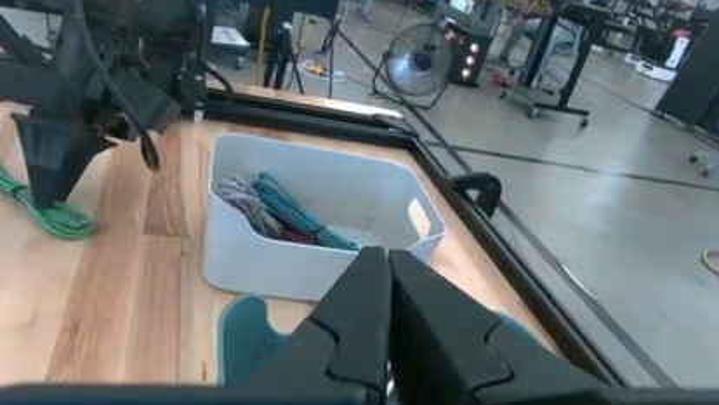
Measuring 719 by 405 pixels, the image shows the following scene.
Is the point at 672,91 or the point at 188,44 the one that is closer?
the point at 188,44

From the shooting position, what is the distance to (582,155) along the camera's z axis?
159.02 inches

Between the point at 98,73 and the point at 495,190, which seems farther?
the point at 495,190

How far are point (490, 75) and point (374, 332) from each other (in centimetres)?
508.1

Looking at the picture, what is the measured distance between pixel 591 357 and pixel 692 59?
549.8 cm

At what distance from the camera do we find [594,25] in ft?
13.746

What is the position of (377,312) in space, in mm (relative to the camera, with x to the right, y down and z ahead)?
(2, 15, 78)

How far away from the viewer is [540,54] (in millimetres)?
4440

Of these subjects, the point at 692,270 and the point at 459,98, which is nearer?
the point at 692,270

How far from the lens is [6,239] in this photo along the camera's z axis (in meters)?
0.421

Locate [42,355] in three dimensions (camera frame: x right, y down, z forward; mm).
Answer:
(-195, 94, 342)

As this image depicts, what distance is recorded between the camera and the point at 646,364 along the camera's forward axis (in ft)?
6.798

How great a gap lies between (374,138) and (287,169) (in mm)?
297

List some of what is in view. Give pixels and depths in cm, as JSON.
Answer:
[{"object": "white bin", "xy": [297, 251], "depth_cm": 42.9}]

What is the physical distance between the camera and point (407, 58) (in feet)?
13.152

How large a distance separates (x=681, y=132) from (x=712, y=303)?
10.223ft

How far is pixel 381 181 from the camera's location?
560 millimetres

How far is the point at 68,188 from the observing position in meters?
0.469
